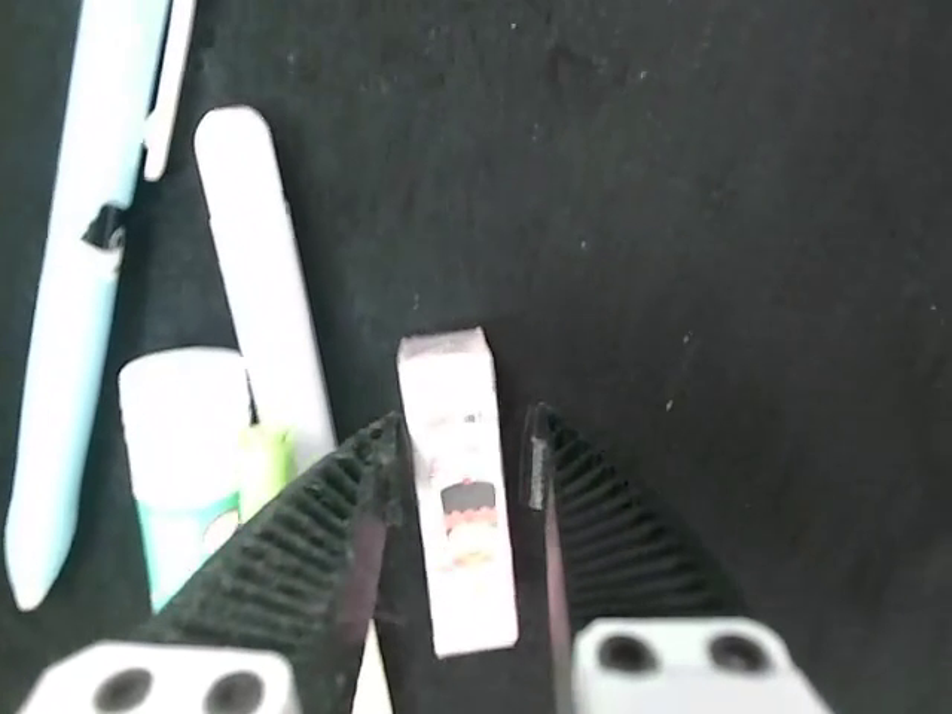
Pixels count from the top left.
The width across the small white eraser works out to 1.6 centimetres.
The longest measurement of the small white eraser is around 6.3 centimetres.
The real-world distance between the white stick at x=269, y=283 and the small white eraser at x=454, y=507 is approximately 5.2 centimetres.
From the viewpoint of this photo, the white stick is 12.0 centimetres away.
The pen lies at roughly 12.1 centimetres from the camera.
